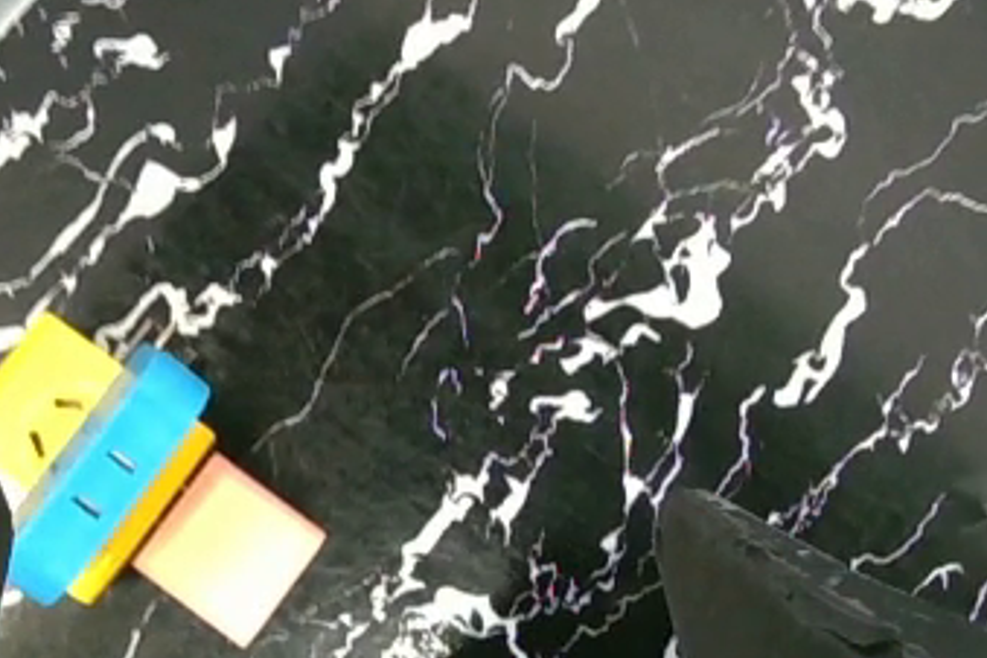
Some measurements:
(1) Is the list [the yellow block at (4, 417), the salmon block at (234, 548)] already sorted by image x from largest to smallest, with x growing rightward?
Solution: No.
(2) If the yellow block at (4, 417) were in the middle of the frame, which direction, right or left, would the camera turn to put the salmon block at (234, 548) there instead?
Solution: Right.
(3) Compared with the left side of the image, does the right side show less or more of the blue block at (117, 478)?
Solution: Less.
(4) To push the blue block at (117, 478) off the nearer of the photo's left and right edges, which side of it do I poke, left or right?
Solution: Right.
